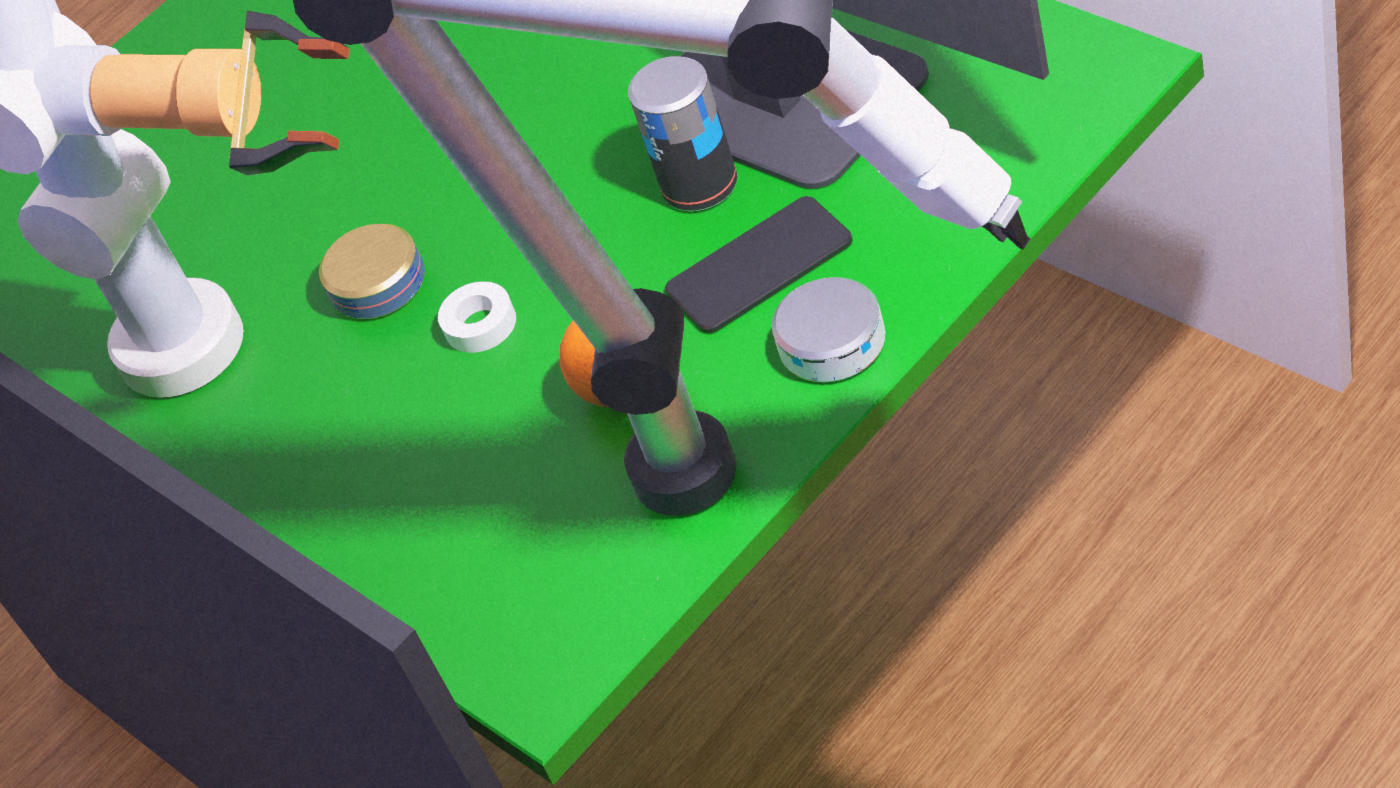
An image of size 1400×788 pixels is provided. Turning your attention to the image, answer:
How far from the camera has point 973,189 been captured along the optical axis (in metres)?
1.526

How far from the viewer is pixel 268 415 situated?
6.488 feet

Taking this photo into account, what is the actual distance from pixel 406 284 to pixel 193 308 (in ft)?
0.585

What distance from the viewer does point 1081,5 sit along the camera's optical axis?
92.20 inches

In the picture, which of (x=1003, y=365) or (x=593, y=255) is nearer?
(x=593, y=255)

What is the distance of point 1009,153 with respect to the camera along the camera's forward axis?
1.975 m

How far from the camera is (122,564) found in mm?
1916

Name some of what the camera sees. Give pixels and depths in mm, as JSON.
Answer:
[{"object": "phone", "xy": [758, 264], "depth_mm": 1947}, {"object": "can", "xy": [828, 329], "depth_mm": 1847}]

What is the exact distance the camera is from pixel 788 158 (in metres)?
2.017

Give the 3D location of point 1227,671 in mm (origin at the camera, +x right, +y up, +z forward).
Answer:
(509, -268, 2318)

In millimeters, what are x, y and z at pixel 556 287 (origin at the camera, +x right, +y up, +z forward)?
(-98, 73, 1644)

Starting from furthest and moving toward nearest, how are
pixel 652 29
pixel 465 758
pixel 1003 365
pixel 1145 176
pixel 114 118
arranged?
pixel 1003 365
pixel 1145 176
pixel 114 118
pixel 465 758
pixel 652 29

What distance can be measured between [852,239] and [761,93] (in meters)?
0.502

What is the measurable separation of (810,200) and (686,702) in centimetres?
66.9

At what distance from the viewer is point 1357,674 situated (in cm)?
228.3

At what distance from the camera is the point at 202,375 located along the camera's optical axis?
200.6cm

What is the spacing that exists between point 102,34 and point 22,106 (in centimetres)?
177.0

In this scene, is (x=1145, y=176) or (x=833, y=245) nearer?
(x=833, y=245)
